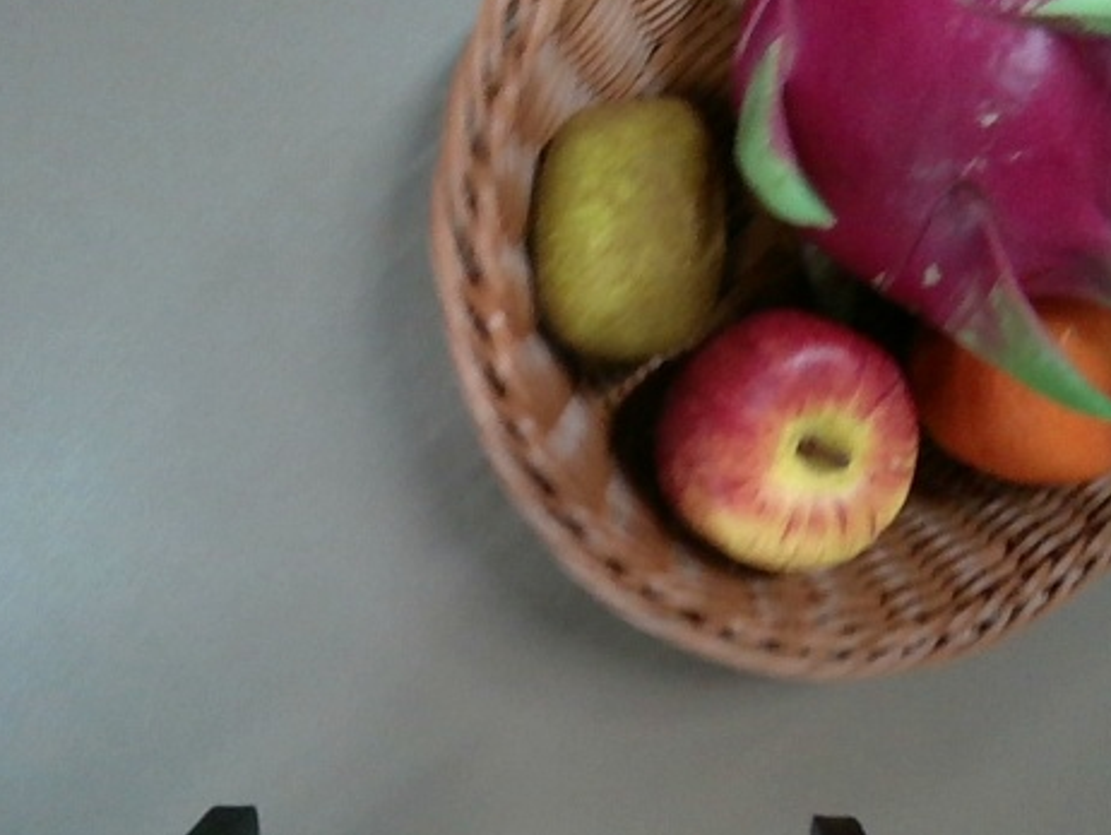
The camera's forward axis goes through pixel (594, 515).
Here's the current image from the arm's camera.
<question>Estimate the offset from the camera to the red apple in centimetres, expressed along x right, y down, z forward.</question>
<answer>(5.0, -2.3, 24.3)</answer>
